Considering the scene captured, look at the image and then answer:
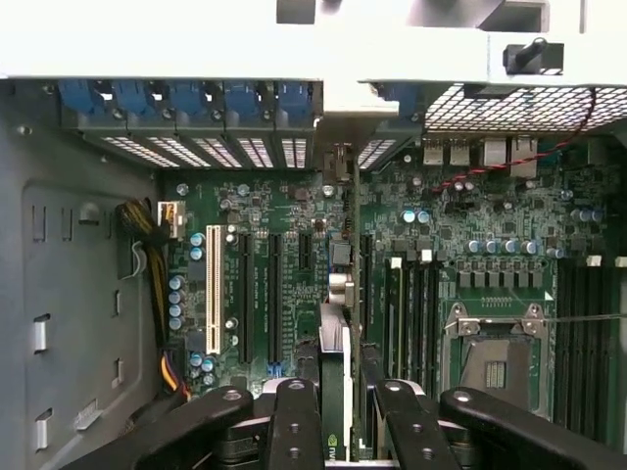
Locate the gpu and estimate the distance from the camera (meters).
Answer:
[337, 377], 0.131 meters

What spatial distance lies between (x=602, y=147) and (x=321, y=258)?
0.644 feet

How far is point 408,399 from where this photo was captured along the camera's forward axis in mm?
99

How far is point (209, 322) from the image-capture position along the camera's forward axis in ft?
0.826

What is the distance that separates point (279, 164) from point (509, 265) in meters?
0.176

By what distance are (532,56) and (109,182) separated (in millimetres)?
194

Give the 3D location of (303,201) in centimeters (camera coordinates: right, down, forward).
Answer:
(-0.6, -2.7, 26.7)

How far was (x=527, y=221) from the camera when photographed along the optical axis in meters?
0.272

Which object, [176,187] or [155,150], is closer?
[155,150]

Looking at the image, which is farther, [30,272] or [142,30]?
[30,272]

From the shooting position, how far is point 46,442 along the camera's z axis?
0.488 feet

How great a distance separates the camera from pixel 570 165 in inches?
10.62

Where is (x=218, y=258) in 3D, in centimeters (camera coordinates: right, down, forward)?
(-6.1, 1.2, 25.4)

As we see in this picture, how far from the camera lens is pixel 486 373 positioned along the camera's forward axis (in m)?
0.271

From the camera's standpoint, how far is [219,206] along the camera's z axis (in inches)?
10.22

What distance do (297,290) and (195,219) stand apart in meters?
0.085

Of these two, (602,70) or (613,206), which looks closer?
(602,70)

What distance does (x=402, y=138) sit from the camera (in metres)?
0.172
